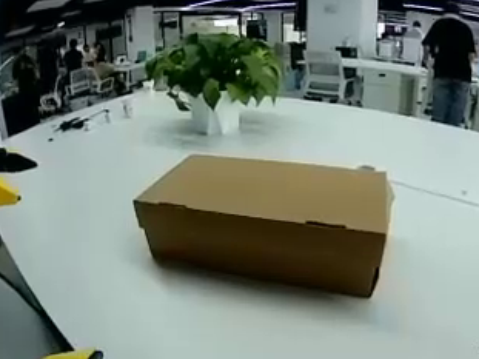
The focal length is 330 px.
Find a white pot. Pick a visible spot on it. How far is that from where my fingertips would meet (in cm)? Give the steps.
Where the fingertips would meet: at (314, 344), depth ≈ 12.8 cm
White pot: at (219, 120), depth ≈ 87.4 cm
Forward = object depth − fingertip depth = 87.4 − 12.8 = 74.6 cm
Right of the fingertips ≈ -20.2 cm
Down from the fingertips ≈ -31.1 cm
Total distance = √(forward² + right² + down²) = √(74.6² + (-20.2)² + (-31.1)²) = 83.3 cm
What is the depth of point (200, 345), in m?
0.299
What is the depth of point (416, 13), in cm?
519.1
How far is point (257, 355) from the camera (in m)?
0.291
